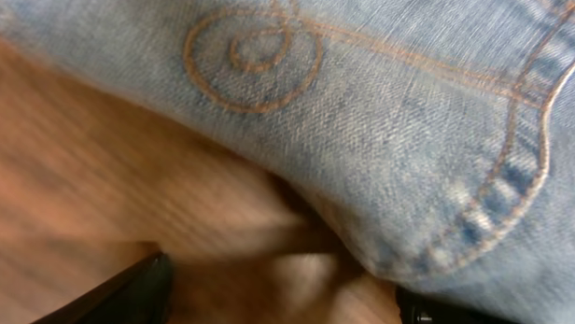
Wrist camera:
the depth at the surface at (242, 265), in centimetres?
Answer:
10.3 centimetres
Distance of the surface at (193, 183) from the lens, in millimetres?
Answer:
103 millimetres
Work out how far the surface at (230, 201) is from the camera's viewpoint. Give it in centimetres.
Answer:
10.4 centimetres
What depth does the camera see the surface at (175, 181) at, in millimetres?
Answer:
101 millimetres
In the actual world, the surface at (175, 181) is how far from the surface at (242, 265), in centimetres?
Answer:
3.6 centimetres
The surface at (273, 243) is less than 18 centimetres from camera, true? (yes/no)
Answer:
Yes
